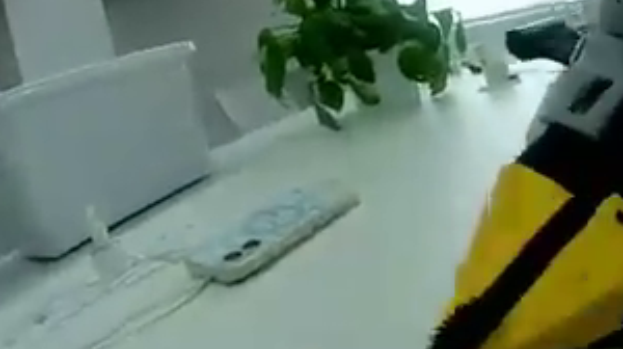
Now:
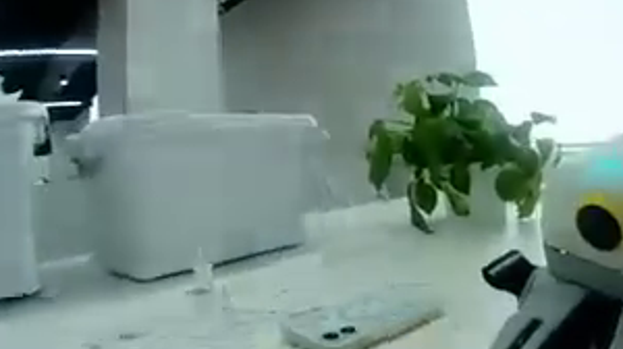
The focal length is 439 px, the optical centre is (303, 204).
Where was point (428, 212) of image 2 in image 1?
[337, 110]
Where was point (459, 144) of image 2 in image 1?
[351, 32]
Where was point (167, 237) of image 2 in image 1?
[64, 206]
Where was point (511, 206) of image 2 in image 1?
[422, 85]
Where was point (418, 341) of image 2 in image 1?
[333, 239]
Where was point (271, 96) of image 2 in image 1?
[166, 44]
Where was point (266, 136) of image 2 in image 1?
[145, 73]
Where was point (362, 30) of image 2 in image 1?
out of view
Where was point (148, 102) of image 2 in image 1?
[45, 84]
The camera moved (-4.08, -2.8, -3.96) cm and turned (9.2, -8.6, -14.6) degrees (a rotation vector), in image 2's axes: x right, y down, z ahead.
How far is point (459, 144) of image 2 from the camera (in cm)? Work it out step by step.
Match in image 1: (351, 32)
Lens distortion: too large to triangulate
Depth by eye: about 80.1 cm
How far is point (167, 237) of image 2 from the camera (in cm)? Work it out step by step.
Match in image 1: (64, 206)
Lens distortion: too large to triangulate
Depth by eye: about 64.5 cm
